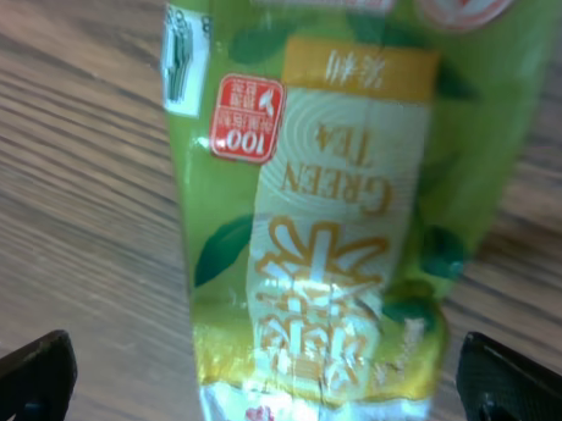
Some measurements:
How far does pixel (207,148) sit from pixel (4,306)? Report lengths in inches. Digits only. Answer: 6.6
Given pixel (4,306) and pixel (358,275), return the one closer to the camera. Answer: pixel (358,275)
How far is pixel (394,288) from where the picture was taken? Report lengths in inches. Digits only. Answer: 3.2
